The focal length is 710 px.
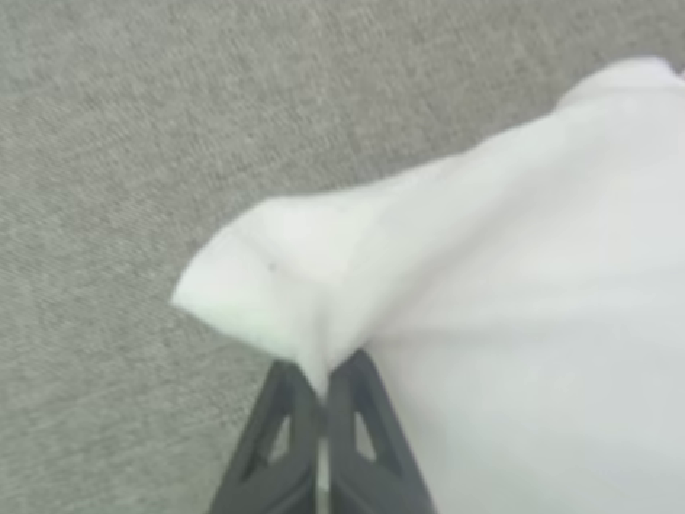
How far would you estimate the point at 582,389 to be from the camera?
0.124 m

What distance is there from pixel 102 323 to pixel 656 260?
11.0 cm

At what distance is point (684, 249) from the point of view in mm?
133

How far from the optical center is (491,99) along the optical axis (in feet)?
0.522

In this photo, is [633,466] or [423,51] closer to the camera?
[633,466]

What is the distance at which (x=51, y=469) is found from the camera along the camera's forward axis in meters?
0.137

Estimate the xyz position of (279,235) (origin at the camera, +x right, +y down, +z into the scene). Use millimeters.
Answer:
(-11, -4, 124)

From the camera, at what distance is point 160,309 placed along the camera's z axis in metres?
0.146

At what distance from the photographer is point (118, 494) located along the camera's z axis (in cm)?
13.5

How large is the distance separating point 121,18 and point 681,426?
14.9cm

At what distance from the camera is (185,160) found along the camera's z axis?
157 mm

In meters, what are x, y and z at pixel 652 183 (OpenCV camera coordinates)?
(0.059, -0.014, 0.136)

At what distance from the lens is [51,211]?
0.508ft

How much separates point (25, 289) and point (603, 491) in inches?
4.73

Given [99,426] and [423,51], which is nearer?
[99,426]

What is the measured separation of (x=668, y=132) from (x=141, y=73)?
0.113 m

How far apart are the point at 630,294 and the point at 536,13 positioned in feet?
0.236

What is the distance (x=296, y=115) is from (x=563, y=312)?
7.2 cm

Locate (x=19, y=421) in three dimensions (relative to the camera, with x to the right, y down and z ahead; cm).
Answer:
(-6.5, 3.3, 14.0)

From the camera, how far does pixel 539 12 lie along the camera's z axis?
0.544 feet
